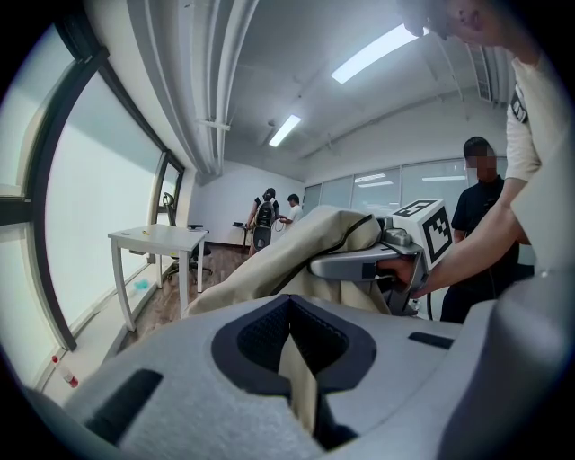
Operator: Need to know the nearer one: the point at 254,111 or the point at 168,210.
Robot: The point at 168,210.
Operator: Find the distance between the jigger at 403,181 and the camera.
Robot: Not in this picture.
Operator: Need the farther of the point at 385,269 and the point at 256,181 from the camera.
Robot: The point at 256,181.
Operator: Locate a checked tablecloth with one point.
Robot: No checked tablecloth in view.
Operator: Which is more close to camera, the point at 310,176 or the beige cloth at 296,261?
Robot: The beige cloth at 296,261.
